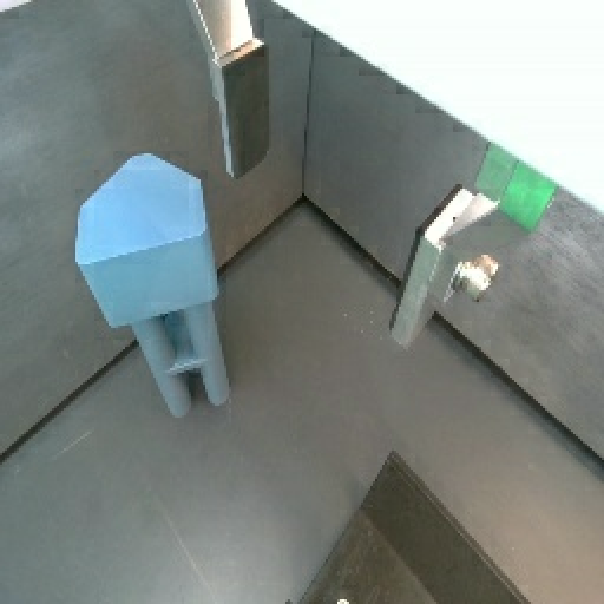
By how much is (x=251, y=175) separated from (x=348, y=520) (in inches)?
10.04

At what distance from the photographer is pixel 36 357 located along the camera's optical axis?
28.6 centimetres

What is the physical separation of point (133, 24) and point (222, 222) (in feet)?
0.48

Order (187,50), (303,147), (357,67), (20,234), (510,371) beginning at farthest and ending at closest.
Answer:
(303,147) > (357,67) > (187,50) > (510,371) > (20,234)

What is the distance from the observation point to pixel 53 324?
0.29 meters

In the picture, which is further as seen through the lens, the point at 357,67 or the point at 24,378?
the point at 357,67

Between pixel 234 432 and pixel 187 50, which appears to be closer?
pixel 234 432

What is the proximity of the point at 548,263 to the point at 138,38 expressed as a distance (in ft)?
1.21

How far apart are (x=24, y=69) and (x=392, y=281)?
0.33m

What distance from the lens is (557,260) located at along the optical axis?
11.33 inches

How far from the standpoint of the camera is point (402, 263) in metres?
0.35

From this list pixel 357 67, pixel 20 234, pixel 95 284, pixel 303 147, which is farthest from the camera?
pixel 303 147

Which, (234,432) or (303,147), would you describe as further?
(303,147)

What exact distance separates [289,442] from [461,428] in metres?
0.14

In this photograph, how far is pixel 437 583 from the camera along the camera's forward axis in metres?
0.23

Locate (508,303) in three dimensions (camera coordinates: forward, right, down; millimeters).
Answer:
(305, 177, -1)

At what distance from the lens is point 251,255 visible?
1.242ft

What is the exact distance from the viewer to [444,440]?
290mm

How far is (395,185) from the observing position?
35.2 centimetres

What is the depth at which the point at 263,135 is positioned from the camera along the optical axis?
6.44 inches

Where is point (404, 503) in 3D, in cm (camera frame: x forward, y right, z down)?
(24.3, 7.2, 9.9)

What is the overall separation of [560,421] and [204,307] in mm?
277

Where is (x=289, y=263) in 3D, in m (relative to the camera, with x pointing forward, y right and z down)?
(0.374, -0.006, -0.031)
